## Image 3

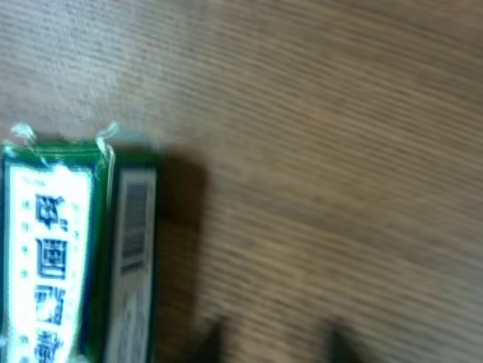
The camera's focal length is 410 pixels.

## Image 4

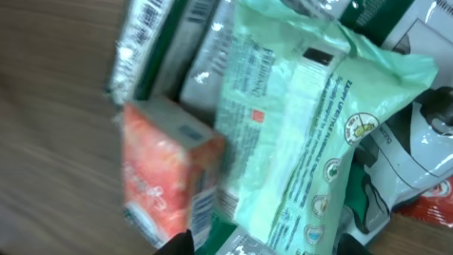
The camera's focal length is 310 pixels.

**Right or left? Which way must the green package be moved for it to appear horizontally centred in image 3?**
right

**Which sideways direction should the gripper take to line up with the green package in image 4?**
right

